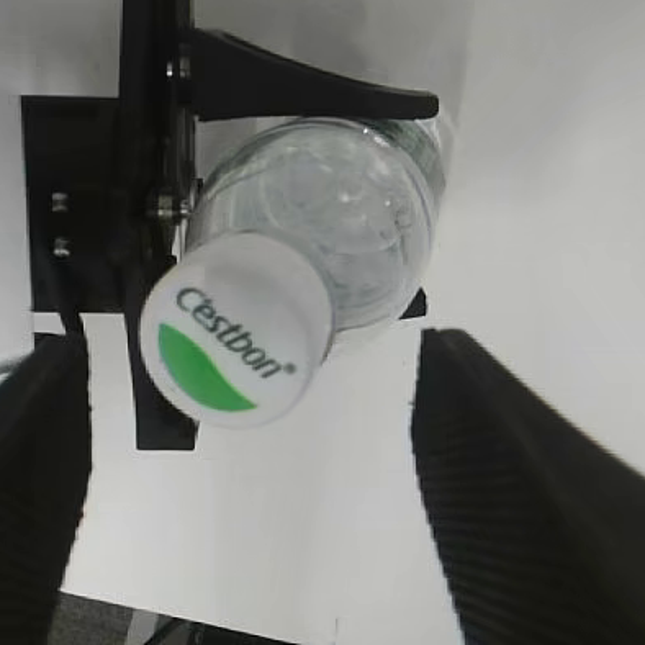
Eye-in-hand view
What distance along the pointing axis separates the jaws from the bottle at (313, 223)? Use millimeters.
about 56 mm

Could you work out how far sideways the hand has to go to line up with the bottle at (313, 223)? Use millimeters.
14 mm right

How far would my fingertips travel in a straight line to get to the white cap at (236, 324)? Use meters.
about 0.01 m

